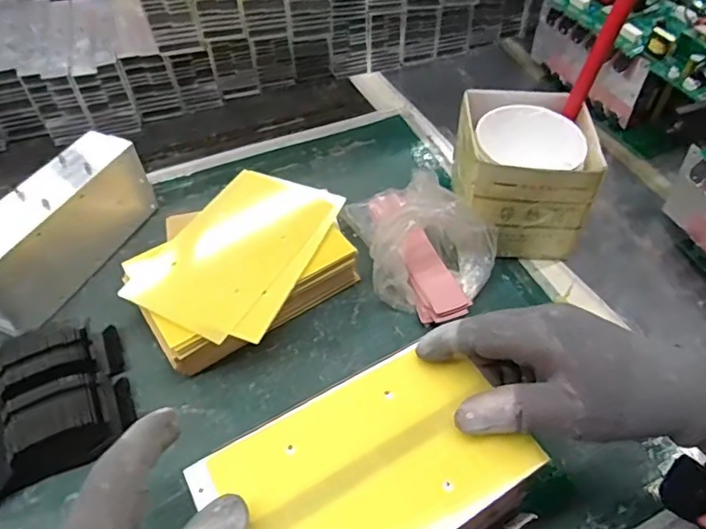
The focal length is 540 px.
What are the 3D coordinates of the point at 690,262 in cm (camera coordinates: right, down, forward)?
(31.6, -0.2, 49.2)

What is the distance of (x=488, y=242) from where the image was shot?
45.8cm

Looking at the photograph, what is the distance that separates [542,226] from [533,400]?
0.22 metres

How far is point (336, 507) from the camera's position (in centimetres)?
28.0

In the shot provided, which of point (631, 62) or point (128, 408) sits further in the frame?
point (631, 62)

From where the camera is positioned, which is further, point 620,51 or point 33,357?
point 620,51

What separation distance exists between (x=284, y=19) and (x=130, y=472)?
49.7 centimetres

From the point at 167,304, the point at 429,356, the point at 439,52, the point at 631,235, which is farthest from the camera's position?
the point at 439,52

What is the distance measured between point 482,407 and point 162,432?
17.1 cm

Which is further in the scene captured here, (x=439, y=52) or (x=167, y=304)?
(x=439, y=52)

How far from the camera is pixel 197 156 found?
24.18 inches

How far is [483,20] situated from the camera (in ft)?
2.30

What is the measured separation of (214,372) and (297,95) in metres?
0.39

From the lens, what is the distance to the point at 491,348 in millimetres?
301

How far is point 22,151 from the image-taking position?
0.64m

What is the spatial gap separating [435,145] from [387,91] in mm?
121

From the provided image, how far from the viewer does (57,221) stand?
45.2cm

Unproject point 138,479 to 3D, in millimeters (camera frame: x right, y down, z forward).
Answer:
(-104, 104, 271)

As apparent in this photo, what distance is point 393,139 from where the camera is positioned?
24.34 inches

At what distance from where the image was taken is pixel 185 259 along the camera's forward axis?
17.33 inches

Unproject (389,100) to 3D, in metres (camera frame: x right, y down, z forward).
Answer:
(0.045, -0.200, 0.665)

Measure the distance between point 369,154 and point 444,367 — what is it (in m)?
0.34

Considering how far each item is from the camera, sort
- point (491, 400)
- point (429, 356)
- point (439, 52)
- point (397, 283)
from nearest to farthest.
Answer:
point (491, 400), point (429, 356), point (397, 283), point (439, 52)
